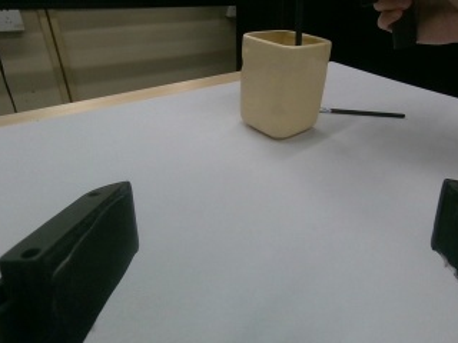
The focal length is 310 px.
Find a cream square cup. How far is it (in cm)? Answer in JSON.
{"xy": [284, 72], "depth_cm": 32.5}
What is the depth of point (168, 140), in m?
0.356
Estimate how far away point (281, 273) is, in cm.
21.2
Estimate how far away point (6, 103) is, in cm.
119.3
